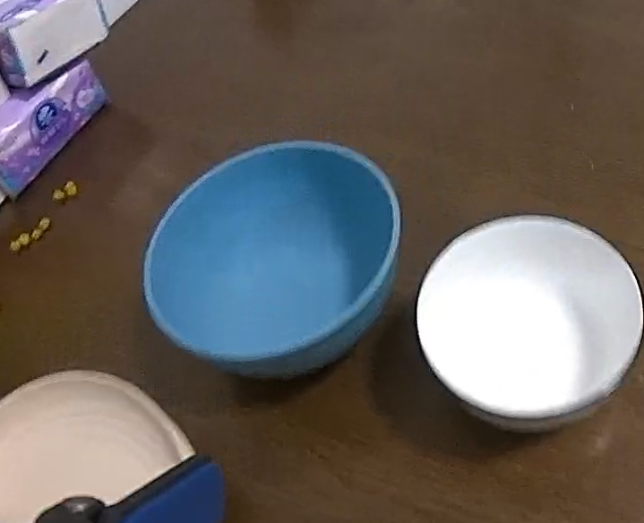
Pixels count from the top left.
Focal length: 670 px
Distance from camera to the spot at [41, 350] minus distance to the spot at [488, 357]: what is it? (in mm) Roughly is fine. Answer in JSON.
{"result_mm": 111}
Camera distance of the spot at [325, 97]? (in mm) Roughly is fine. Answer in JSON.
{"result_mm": 548}
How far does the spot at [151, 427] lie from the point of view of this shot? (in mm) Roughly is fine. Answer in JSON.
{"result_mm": 359}
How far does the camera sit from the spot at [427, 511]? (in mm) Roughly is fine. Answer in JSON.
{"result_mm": 324}
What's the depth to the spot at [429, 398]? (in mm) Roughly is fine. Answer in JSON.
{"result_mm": 363}
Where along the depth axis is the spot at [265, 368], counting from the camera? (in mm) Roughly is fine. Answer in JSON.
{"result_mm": 338}
